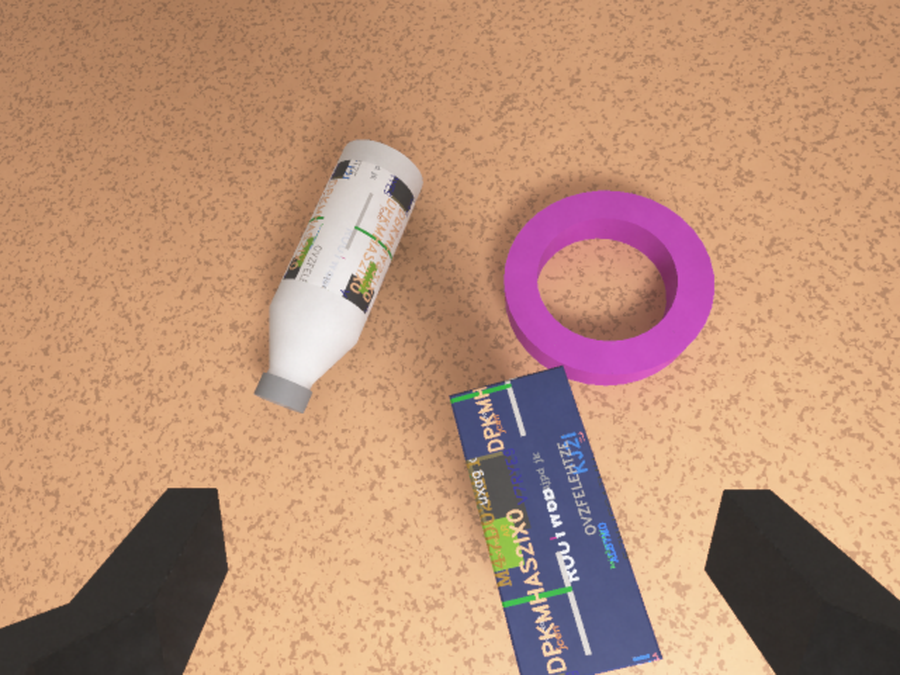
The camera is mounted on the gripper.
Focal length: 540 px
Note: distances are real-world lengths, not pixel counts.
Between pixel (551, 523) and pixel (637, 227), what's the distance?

21 centimeters.

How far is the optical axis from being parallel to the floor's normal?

20 deg.

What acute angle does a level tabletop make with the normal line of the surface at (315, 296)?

75 deg.

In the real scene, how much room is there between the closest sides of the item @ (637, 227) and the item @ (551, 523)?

3 centimeters.

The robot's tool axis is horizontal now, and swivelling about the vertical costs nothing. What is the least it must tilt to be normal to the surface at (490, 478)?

90 deg.

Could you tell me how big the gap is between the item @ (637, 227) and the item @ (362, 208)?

7 centimeters.

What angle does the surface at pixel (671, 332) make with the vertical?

90 deg.

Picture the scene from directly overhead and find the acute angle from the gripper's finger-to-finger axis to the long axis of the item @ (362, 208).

70 deg.

